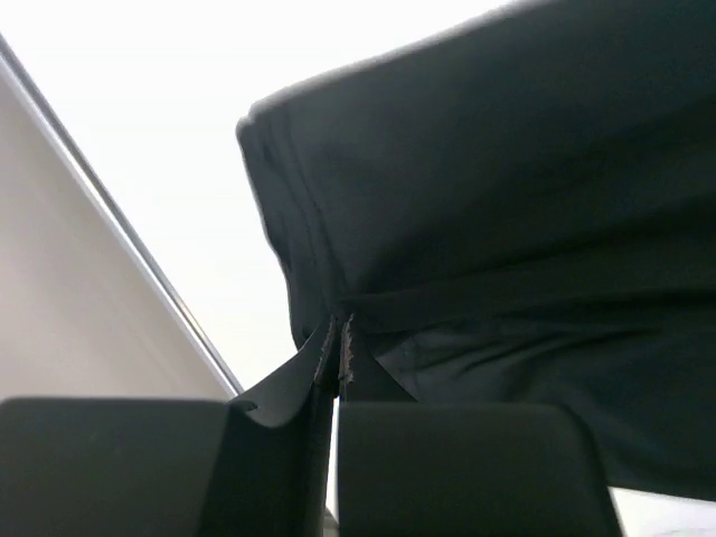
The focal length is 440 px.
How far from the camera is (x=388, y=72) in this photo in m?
0.147

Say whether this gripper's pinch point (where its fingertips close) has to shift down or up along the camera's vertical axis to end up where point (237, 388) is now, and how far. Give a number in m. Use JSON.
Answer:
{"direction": "down", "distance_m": 0.060}

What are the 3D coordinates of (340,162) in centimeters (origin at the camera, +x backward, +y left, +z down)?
(-16.8, 0.7, -4.2)

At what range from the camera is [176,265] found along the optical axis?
24.6 cm

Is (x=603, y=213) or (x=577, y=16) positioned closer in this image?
(x=577, y=16)

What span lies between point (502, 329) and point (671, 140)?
0.280 feet

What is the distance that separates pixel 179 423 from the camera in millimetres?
33

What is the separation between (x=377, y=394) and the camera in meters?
0.081

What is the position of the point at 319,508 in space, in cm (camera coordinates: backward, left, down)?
(-6.8, 0.6, 3.7)

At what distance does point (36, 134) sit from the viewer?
0.239m

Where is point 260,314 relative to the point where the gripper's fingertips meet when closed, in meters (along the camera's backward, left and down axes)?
(-0.092, 0.048, 0.007)

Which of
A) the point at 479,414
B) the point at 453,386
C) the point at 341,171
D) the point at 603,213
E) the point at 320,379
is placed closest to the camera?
the point at 479,414

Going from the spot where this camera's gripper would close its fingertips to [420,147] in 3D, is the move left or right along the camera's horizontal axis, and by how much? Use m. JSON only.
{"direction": "right", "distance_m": 0.028}

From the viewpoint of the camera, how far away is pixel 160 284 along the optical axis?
25.8 cm

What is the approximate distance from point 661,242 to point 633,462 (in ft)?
0.334

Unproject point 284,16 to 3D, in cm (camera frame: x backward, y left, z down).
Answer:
(-15.2, 2.6, -9.0)

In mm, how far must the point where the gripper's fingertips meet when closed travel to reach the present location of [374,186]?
54

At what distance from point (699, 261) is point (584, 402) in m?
0.071

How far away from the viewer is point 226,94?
17.7cm

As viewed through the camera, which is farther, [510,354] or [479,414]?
[510,354]

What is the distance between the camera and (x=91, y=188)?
0.238 metres

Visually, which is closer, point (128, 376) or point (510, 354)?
point (510, 354)

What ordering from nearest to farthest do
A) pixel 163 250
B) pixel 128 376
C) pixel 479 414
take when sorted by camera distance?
1. pixel 479 414
2. pixel 163 250
3. pixel 128 376

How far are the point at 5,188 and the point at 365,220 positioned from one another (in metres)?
0.207

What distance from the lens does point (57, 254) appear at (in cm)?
25.4

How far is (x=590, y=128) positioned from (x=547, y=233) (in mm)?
36

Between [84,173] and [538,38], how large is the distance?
0.744 ft
